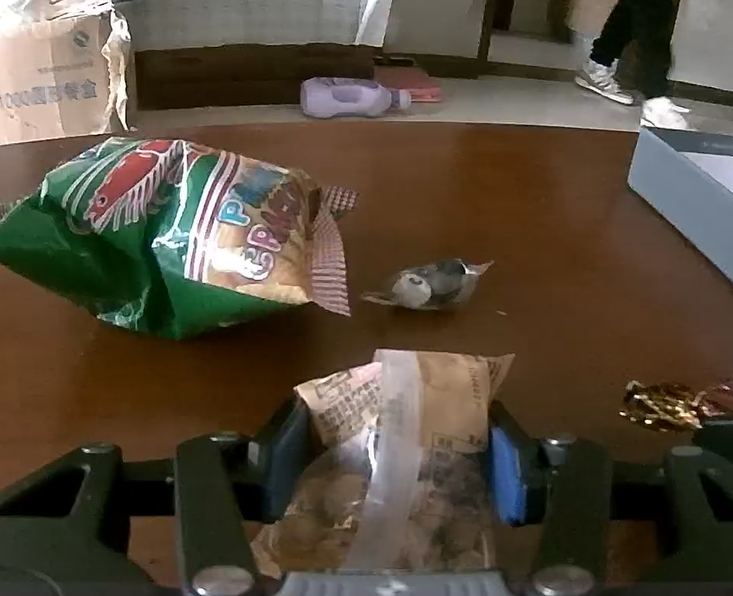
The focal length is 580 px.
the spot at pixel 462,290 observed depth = 0.24 m
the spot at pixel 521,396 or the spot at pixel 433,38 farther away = the spot at pixel 433,38
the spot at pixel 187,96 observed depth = 1.61 m
